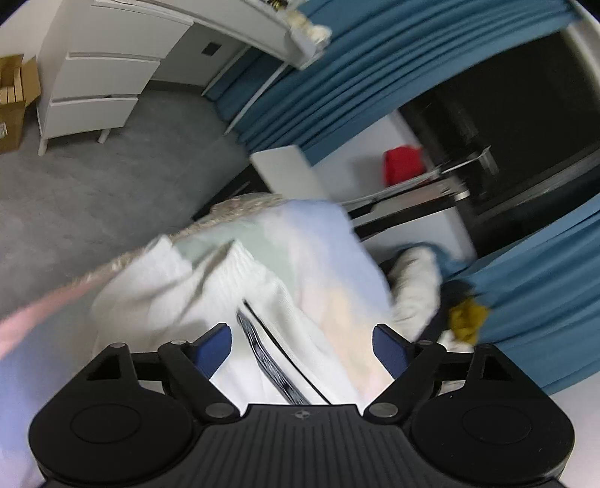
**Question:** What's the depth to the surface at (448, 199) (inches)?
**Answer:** Estimated at 31.0 inches.

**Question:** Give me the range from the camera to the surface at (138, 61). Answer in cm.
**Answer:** Somewhere near 60.8 centimeters.

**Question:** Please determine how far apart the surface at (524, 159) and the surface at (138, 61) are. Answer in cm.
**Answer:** Close to 205.3 centimeters.

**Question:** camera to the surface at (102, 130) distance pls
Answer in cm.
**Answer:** Depth: 85.3 centimeters.

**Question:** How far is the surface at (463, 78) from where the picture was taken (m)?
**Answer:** I'd say 1.267 meters.

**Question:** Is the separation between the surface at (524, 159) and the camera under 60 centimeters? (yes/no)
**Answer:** No.

